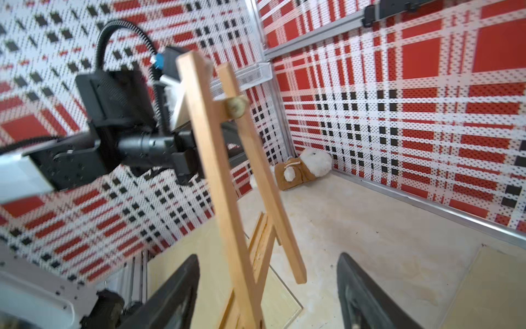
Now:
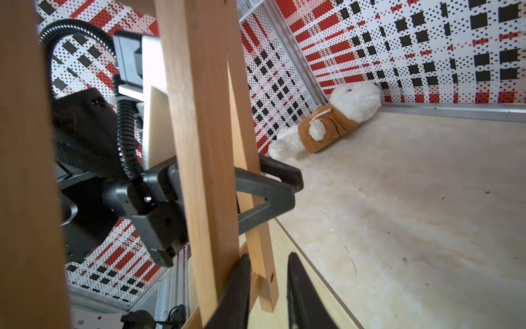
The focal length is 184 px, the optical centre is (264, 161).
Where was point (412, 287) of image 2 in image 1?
[333, 281]
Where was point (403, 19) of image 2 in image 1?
[349, 124]
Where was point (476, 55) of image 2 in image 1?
[381, 157]
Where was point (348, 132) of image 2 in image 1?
[308, 181]
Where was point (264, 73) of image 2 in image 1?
[256, 121]
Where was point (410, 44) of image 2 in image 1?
[352, 138]
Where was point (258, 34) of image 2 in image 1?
[259, 94]
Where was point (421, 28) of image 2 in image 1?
[358, 132]
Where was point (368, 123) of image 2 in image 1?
[322, 179]
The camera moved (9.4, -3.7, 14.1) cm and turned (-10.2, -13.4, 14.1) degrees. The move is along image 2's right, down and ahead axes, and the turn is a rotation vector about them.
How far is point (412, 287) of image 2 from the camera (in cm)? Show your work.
In image 1: (333, 281)
Lens distortion: small, but non-square pixels can throw off triangulation
Estimated depth: about 24.8 cm
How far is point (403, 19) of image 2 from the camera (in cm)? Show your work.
In image 1: (349, 124)
Lens distortion: small, but non-square pixels can throw off triangulation
Estimated depth: about 36.7 cm
